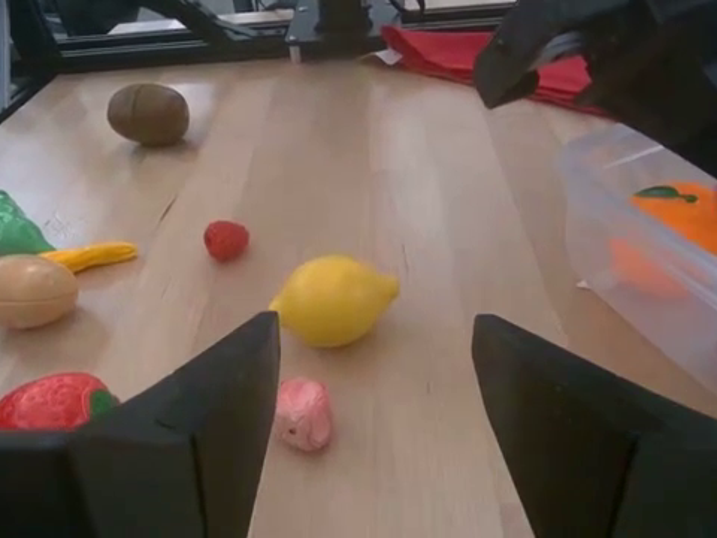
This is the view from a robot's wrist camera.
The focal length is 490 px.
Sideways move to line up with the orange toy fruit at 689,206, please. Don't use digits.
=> sixteen centimetres to the right
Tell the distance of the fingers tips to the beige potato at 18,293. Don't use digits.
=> twenty-two centimetres
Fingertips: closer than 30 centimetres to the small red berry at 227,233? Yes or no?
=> yes
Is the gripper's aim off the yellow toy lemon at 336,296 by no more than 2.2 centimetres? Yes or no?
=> no
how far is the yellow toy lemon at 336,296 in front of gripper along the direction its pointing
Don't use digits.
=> eleven centimetres
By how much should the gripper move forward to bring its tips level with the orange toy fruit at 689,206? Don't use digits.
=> twelve centimetres
